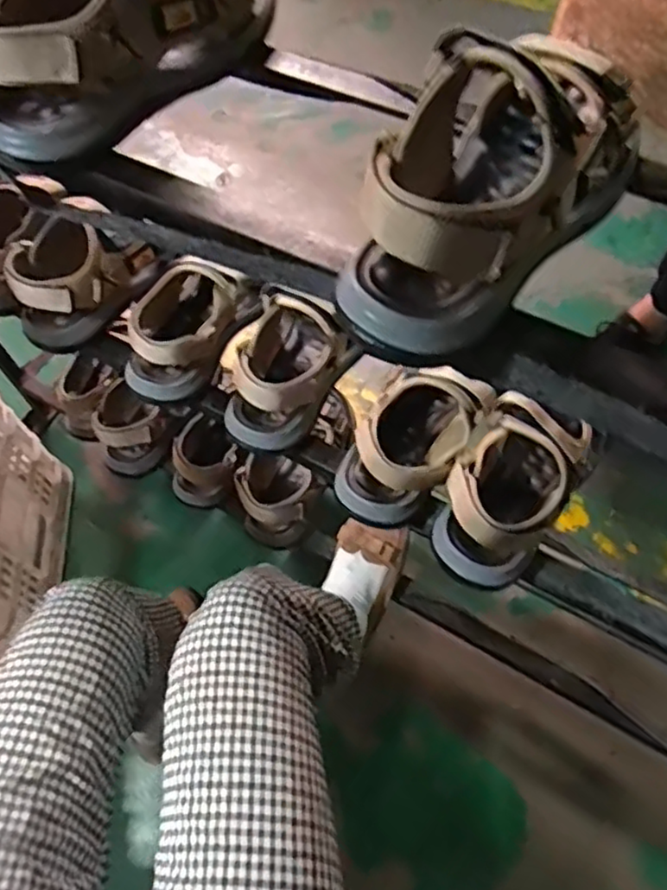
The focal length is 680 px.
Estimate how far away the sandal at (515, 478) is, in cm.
62.4
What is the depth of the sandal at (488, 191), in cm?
38.8
